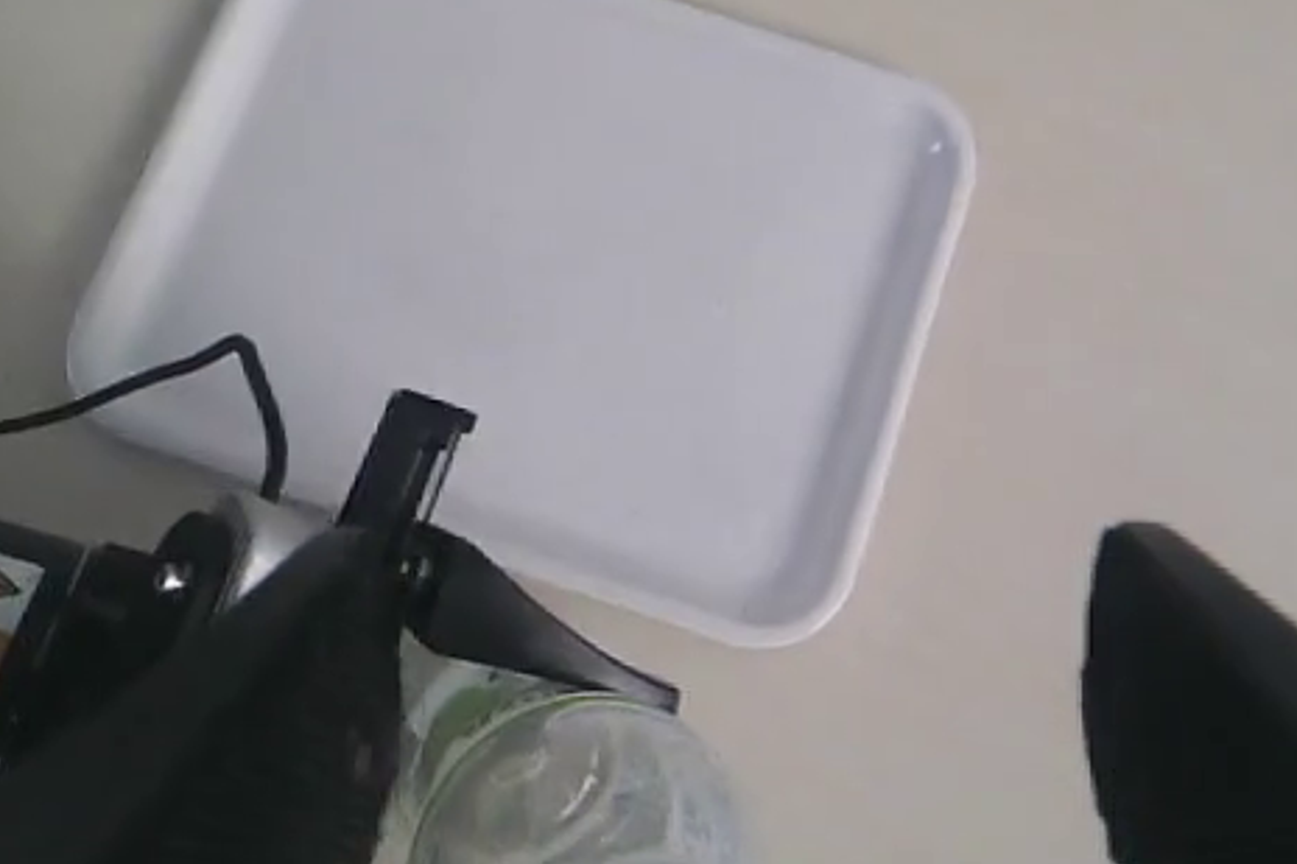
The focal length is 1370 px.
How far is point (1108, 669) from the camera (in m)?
0.11
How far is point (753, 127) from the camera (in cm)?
47.5
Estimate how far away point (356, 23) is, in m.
0.48
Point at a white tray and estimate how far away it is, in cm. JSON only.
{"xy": [540, 194], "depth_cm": 46.6}
